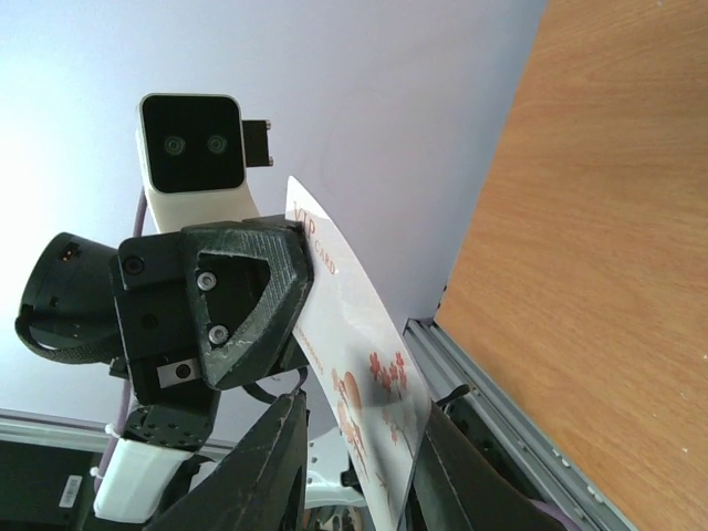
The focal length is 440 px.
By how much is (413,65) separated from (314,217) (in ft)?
1.883

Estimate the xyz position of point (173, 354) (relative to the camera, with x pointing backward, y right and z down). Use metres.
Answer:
(-0.181, -0.074, 0.039)

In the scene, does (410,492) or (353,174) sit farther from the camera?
(353,174)

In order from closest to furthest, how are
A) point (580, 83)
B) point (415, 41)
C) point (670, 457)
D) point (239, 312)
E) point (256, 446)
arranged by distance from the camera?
point (256, 446), point (239, 312), point (670, 457), point (580, 83), point (415, 41)

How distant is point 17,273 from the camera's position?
0.584 meters

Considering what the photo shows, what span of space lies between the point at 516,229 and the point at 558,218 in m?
0.068

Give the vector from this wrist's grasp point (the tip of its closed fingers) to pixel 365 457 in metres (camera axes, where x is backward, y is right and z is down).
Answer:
(-0.012, 0.003, 0.014)

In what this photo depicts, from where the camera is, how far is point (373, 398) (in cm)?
10.5

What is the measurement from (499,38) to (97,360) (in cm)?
64.8

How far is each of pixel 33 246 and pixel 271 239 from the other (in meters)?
0.606

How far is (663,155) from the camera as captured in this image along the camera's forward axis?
1.117ft

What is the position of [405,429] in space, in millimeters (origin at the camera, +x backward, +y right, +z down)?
(-91, 11, 35)

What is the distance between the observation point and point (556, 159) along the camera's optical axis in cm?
46.5

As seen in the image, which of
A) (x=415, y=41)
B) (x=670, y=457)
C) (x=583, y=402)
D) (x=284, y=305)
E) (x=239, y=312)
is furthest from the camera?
(x=415, y=41)

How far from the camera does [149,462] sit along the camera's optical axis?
0.334 metres

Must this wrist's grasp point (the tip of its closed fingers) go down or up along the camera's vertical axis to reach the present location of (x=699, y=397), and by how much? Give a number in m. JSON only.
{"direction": "down", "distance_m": 0.052}

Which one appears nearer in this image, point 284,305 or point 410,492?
point 410,492

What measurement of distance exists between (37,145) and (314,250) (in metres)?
0.594

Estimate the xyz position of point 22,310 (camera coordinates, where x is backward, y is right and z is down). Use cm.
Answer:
(-22.4, -17.1, 2.5)

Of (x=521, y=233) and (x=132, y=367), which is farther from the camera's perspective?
(x=521, y=233)

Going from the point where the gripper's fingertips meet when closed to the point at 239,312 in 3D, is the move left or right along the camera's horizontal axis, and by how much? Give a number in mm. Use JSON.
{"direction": "left", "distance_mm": 43}

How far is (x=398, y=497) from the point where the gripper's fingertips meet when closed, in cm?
1.9

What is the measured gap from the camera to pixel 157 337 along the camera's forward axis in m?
0.178

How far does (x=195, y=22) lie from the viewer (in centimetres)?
54.9

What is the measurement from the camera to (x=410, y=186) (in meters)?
0.665

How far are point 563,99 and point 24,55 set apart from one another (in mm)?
634

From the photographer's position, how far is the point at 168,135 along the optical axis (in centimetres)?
18.4
